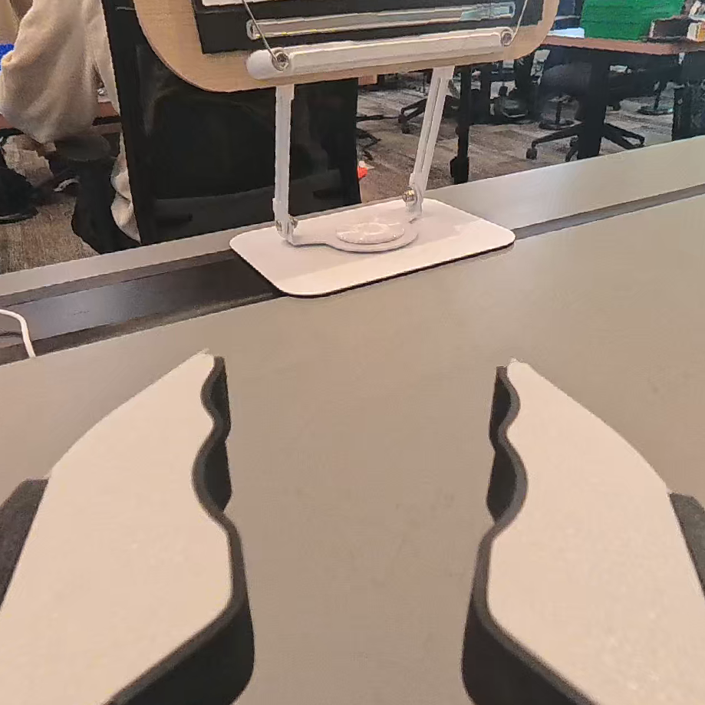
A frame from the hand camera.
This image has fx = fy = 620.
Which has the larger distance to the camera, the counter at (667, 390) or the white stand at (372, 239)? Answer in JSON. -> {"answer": "white stand"}
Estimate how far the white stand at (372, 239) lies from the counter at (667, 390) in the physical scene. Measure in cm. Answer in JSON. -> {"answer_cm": 28.5}
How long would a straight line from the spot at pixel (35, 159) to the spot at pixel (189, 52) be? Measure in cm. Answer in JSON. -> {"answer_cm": 420.5}
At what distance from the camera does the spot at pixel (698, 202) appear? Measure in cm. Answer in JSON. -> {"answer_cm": 62.6}
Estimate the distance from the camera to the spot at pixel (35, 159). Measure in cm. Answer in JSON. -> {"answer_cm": 405.7}
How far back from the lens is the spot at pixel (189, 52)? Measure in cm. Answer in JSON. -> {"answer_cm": 41.4}
